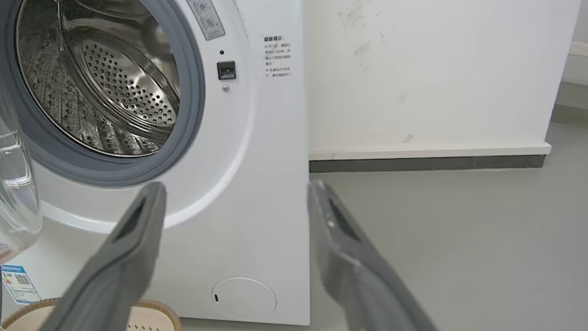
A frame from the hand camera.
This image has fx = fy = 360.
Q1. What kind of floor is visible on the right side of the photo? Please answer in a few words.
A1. A smooth, plain grey floor.

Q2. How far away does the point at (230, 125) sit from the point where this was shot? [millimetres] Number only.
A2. 482

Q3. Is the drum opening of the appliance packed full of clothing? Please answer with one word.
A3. No

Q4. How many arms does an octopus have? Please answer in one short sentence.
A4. An octopus has eight arms.

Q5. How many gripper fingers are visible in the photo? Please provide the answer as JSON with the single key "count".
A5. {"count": 2}

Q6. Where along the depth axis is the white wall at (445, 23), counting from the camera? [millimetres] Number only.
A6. 981

